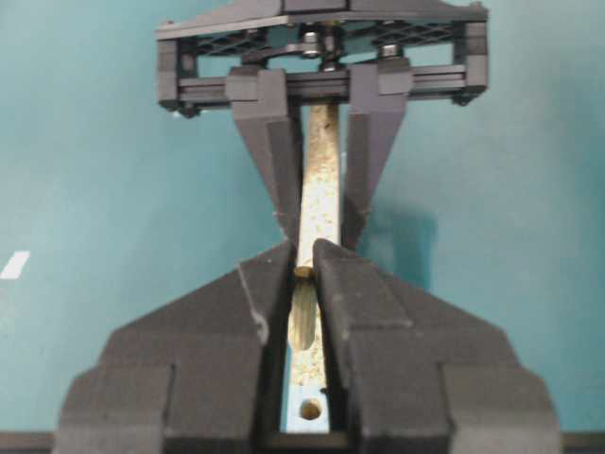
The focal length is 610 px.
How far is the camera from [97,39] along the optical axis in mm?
481

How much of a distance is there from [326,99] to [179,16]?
9.87 inches

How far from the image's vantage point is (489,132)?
0.371 meters

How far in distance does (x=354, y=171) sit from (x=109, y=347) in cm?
18.8

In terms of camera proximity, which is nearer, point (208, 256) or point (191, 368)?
point (191, 368)

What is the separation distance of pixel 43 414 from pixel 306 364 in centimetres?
13.7

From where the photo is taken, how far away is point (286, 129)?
0.266 meters

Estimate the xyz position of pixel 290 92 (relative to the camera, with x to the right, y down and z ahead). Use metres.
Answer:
(-0.004, -0.064, 0.275)

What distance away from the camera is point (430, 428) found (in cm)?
7.7

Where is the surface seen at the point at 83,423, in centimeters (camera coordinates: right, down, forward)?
(-2.7, 2.4, 7.8)

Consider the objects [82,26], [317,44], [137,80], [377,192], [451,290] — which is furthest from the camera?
[82,26]

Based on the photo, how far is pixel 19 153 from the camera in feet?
1.307

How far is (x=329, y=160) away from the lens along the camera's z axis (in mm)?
286

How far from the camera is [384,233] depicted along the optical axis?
324 millimetres

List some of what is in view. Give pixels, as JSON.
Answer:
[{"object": "rod", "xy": [303, 312]}]

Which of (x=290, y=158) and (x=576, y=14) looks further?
(x=576, y=14)

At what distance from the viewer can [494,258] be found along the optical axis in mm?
305

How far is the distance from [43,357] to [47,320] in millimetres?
22
